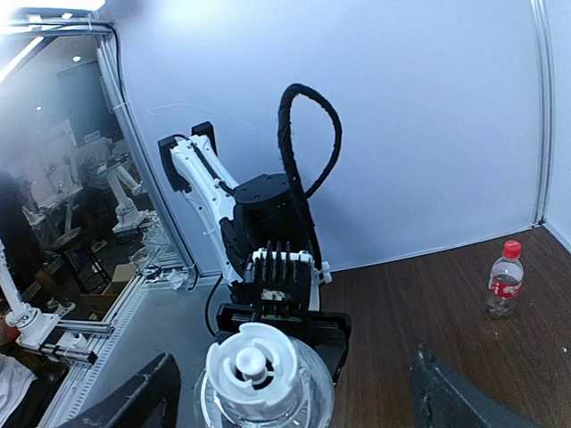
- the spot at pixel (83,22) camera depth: 446 millimeters
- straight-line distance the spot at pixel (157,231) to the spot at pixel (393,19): 1012 millimeters
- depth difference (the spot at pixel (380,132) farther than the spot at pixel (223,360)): 523 millimeters
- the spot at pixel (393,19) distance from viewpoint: 500 millimeters
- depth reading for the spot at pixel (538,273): 499 millimeters
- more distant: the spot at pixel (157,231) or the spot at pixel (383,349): the spot at pixel (157,231)
